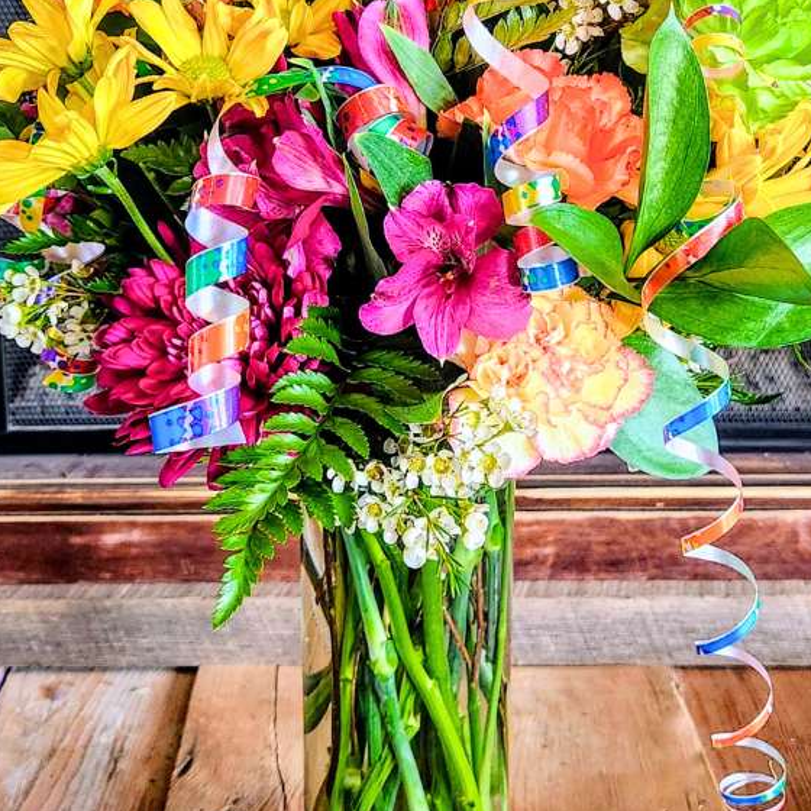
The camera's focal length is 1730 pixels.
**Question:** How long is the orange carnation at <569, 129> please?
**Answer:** 6.5 cm.

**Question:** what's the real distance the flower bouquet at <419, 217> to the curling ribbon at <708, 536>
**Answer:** 17.8 cm.

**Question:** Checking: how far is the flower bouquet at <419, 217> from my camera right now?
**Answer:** 61.2 cm.

